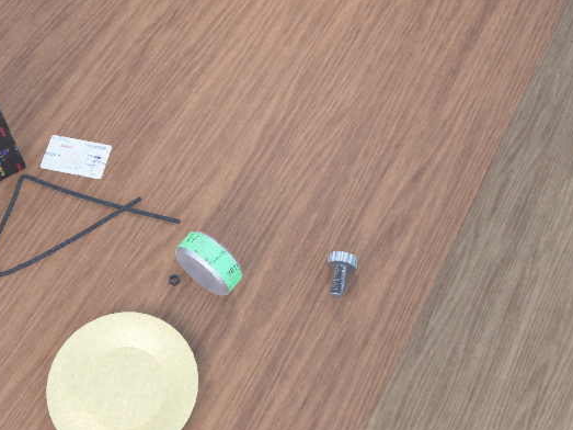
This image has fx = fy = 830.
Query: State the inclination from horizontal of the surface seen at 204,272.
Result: About 89 deg.
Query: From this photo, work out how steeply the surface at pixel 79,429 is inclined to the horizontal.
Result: About 24 deg.
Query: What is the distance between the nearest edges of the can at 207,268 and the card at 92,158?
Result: About 17.0 cm.
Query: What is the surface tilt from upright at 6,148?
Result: About 0 deg.
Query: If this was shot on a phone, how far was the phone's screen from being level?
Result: About 27 deg.
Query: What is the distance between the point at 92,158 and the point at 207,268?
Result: About 26.9 cm.
